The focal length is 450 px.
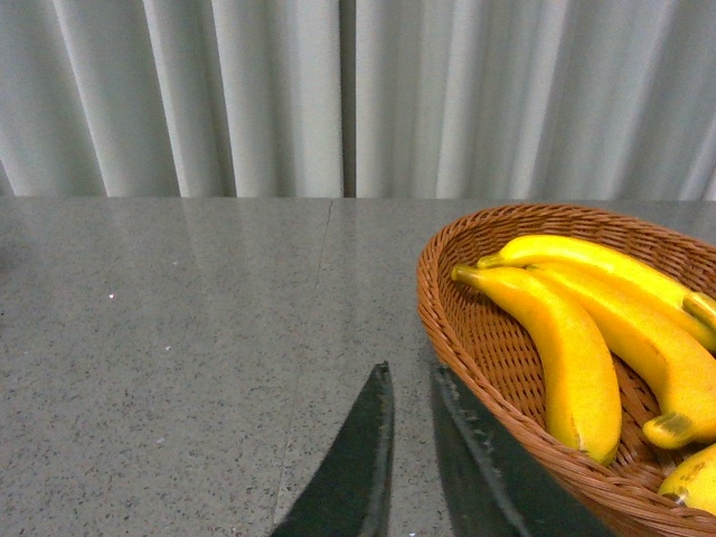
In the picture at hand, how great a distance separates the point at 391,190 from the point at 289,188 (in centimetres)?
15.4

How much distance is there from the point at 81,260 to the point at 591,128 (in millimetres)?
676

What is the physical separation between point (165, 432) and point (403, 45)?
0.523m

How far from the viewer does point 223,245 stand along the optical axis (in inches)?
20.17

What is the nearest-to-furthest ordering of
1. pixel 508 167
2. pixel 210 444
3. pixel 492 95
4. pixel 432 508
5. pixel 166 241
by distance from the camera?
1. pixel 432 508
2. pixel 210 444
3. pixel 166 241
4. pixel 492 95
5. pixel 508 167

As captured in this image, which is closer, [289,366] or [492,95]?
[289,366]

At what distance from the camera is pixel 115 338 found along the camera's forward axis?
36.3cm

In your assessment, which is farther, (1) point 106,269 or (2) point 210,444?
(1) point 106,269

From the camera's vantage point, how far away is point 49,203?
0.623 m

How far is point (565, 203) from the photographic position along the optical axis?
0.660m

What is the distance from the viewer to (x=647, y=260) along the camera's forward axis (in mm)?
404

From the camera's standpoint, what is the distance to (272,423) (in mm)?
289

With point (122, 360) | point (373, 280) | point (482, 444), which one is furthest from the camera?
point (373, 280)

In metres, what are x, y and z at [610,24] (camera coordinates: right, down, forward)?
(0.317, -0.315, 0.556)

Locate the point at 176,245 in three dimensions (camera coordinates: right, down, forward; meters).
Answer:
(-0.210, -0.033, 0.512)

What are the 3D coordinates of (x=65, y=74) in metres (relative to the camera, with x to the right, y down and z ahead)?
(-0.396, -0.270, 0.596)

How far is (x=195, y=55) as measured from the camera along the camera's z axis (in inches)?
22.79

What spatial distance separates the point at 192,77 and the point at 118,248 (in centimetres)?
25.3

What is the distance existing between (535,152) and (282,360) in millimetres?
483

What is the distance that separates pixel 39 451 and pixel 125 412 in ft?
0.164

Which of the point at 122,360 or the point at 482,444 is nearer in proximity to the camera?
the point at 482,444

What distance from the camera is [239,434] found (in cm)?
28.1

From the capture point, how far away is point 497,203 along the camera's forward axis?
2.110 feet
